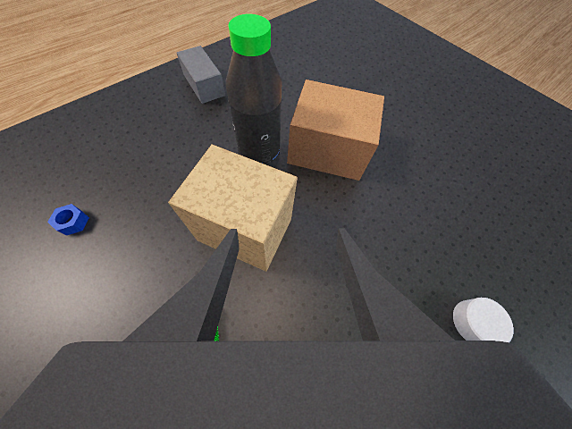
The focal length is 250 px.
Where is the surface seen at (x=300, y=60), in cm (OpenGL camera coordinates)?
(2.3, 24.4, -39.9)

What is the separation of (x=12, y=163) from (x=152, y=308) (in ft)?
0.82

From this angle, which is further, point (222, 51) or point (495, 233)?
point (222, 51)

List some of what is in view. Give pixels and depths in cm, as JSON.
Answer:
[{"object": "cylinder", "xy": [483, 320], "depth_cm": 21.5}, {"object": "box", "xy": [237, 204], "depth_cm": 18.7}, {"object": "bottle", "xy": [254, 89], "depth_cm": 20.3}, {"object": "nut", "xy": [64, 216], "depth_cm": 25.8}, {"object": "block", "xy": [201, 74], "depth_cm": 32.1}]

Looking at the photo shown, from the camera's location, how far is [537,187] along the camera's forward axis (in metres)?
0.31

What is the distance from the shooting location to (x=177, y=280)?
240 mm

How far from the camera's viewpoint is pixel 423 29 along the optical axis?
45.4 centimetres

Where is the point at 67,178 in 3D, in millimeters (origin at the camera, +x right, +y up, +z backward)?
(-246, 41, -284)

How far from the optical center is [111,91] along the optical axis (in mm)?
349

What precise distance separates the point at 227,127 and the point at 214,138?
2.4 centimetres

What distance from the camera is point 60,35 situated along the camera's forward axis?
1.39 metres

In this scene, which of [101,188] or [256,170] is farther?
[101,188]

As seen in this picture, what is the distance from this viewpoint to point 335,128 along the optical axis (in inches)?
9.88

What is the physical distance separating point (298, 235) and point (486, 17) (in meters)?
2.37

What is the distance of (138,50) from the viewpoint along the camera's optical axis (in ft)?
4.48

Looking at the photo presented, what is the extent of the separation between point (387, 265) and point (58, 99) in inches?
62.88

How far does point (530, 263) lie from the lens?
0.26 m
